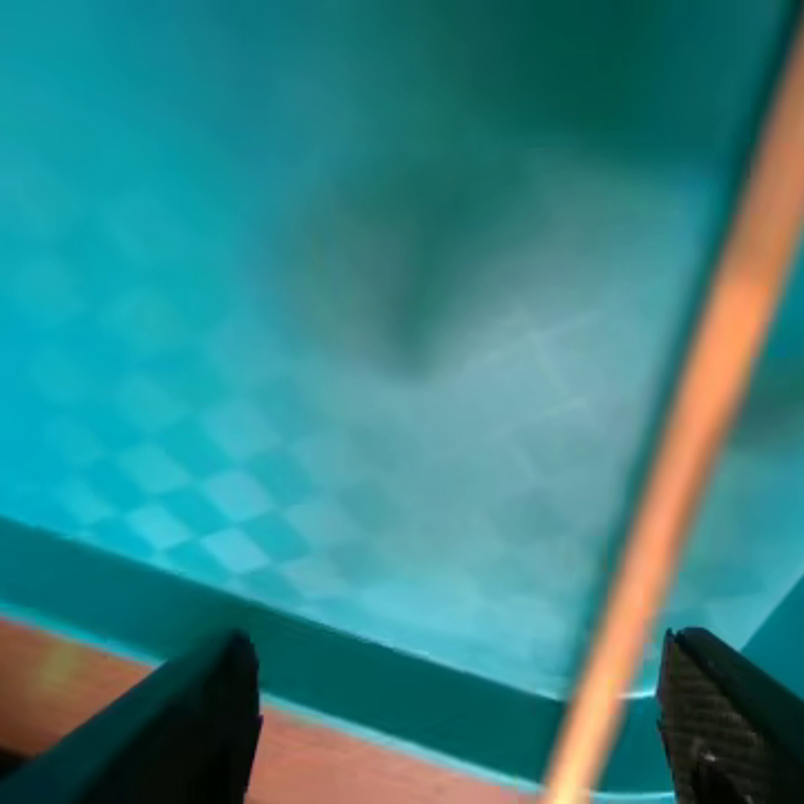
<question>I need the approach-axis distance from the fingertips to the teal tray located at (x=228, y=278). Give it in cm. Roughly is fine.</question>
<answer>4</answer>
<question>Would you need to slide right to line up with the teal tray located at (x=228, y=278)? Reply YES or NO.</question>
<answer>NO.</answer>
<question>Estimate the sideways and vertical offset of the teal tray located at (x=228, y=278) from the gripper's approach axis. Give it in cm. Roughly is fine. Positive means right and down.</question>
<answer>[-4, -4]</answer>
